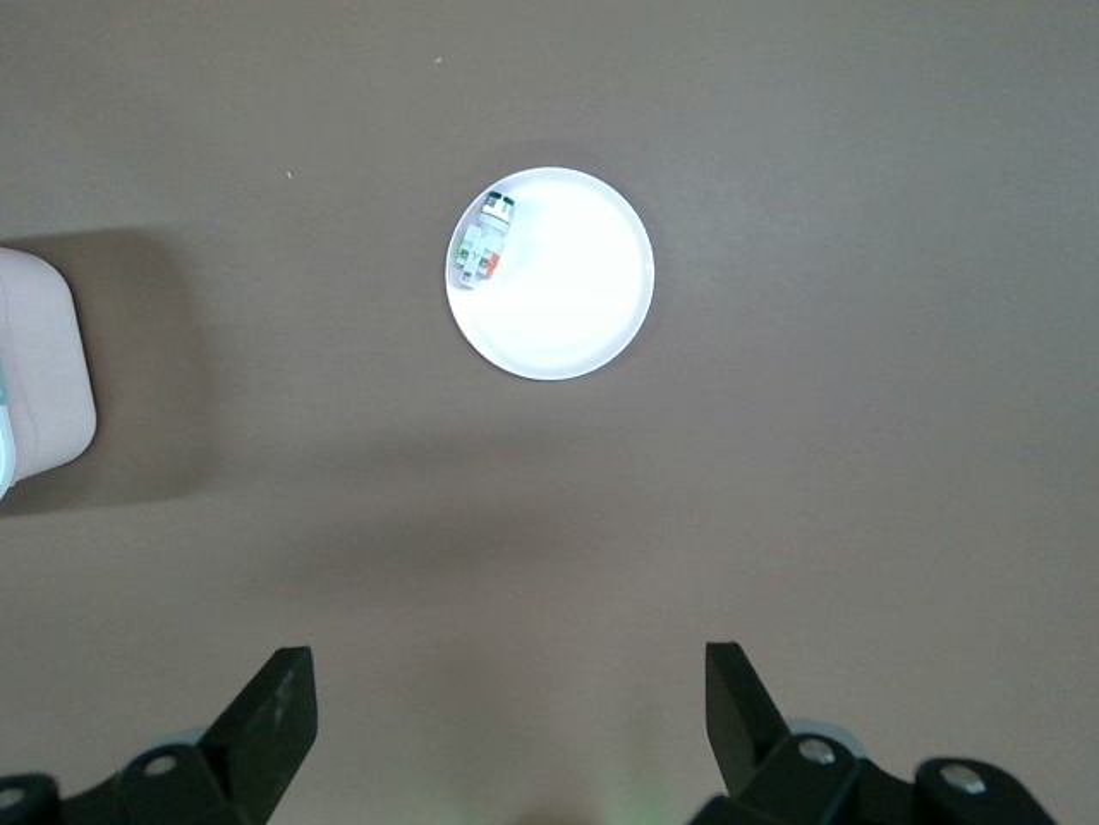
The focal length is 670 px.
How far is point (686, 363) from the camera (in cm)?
60.9
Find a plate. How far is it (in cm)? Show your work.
Location: (567, 296)
Edge pixels: (549, 167), (549, 378)
Apparent size = 378 - 167 = 211 px
Real size ≈ 18.5 cm
Depth = focal length * real size / apparent size = 670 * 18.5 / 211 = 58.7 cm
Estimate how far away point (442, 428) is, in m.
0.624
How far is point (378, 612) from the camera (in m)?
0.651
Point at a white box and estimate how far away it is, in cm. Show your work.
Location: (47, 408)
Edge pixels: (48, 265), (48, 470)
Apparent size = 470 - 265 = 205 px
Real size ≈ 18.1 cm
Depth = focal length * real size / apparent size = 670 * 18.1 / 205 = 59.2 cm
